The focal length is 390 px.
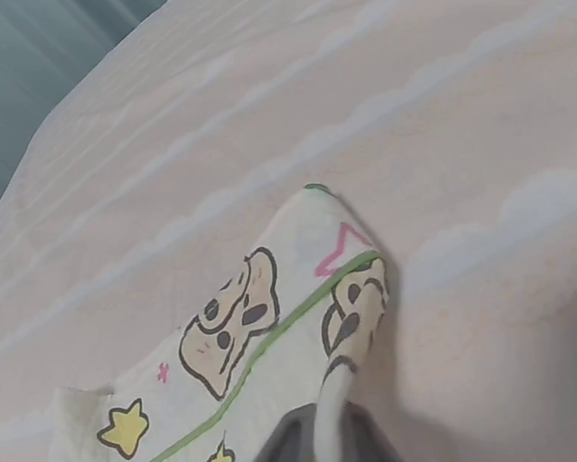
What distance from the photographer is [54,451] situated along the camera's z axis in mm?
123

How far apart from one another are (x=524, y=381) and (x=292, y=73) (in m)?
0.190

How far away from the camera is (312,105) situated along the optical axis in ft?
0.589

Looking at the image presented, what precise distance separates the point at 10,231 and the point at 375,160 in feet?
1.759

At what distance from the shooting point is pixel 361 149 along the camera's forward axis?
0.143 m

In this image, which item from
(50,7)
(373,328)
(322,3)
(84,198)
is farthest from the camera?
(50,7)

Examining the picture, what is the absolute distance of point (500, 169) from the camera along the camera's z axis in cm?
10.3

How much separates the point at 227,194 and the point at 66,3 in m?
1.321

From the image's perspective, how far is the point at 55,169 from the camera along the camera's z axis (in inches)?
18.78

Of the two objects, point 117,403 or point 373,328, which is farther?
point 117,403

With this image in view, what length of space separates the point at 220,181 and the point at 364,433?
141 millimetres

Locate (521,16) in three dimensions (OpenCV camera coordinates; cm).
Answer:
(9.5, -8.8, 12.8)

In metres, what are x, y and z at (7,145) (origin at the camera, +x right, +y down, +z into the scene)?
(-1.185, -0.340, 1.407)

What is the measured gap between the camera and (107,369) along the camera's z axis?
6.50 inches

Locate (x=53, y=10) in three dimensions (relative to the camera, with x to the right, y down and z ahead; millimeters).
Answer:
(-788, -710, 1053)

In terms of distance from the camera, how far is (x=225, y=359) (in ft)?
0.397

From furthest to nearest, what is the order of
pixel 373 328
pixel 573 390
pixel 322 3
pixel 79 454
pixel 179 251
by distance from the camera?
pixel 322 3, pixel 179 251, pixel 79 454, pixel 373 328, pixel 573 390

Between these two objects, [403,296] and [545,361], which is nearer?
[545,361]

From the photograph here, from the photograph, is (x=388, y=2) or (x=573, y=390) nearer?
(x=573, y=390)

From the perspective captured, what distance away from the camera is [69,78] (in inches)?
48.99

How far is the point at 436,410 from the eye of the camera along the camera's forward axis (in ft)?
0.266

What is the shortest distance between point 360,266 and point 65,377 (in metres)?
0.176

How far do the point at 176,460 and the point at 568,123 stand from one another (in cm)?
15.8
